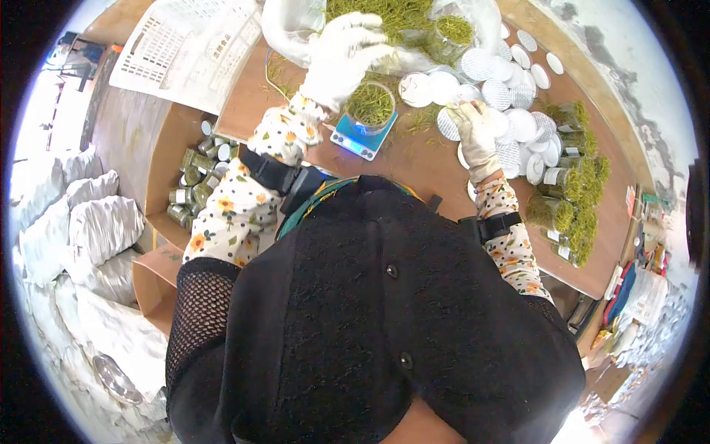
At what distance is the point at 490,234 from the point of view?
0.34 metres

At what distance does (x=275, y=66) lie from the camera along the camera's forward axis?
0.45m

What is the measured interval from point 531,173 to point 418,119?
335mm

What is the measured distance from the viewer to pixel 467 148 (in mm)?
350

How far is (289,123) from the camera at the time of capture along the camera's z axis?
0.23 metres

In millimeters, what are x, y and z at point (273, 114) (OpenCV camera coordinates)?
(-98, -119, 231)

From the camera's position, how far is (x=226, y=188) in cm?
23.2

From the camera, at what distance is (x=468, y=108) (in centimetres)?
31.5

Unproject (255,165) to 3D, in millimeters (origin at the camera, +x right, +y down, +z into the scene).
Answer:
(-118, -59, 238)

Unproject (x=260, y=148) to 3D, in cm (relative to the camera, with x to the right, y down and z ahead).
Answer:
(-11.1, -7.9, 23.6)

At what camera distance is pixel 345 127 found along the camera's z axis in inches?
18.31

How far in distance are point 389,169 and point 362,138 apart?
90 mm

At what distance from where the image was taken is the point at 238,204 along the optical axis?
0.23 m

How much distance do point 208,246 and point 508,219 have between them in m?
0.42

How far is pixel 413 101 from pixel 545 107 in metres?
0.44

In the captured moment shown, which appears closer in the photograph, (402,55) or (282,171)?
(282,171)

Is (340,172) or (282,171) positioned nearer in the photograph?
(282,171)

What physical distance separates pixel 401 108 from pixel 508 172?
304 millimetres

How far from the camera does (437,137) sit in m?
0.48

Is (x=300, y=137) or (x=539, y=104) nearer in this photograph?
(x=300, y=137)

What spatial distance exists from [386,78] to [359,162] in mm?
211
